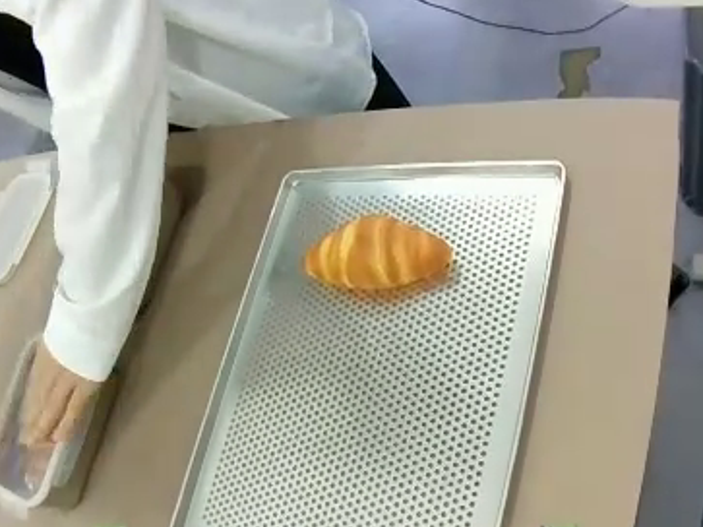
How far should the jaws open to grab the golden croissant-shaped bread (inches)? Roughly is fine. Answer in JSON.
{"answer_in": 3}

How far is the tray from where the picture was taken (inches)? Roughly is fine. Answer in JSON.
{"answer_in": 23}

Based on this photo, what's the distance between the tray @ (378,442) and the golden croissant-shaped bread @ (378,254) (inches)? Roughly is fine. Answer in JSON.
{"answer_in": 6}

